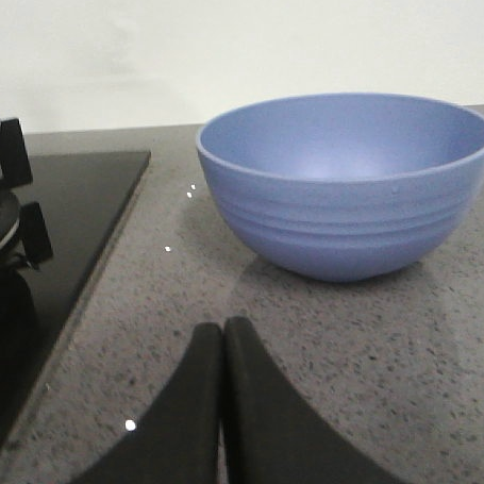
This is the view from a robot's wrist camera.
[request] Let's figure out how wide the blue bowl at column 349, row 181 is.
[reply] It measures about 12.3 cm.
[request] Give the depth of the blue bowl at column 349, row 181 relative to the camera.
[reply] 20.5 cm from the camera.
